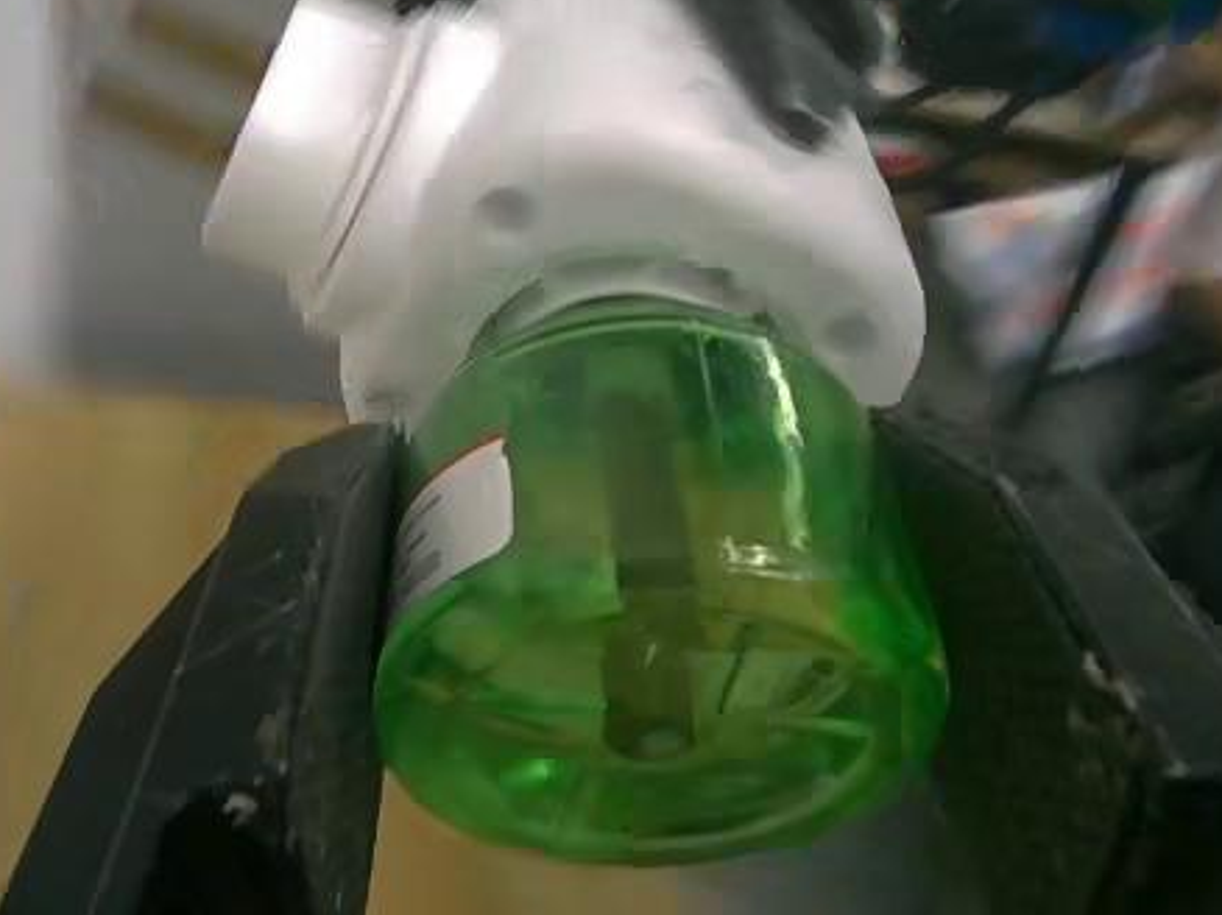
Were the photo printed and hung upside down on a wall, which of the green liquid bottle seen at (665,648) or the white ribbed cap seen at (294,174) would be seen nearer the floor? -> the white ribbed cap
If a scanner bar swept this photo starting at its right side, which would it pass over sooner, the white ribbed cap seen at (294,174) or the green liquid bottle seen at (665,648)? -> the green liquid bottle
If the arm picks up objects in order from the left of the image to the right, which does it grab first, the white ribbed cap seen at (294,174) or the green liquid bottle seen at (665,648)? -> the white ribbed cap
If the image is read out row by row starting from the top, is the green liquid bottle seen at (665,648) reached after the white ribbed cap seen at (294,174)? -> yes
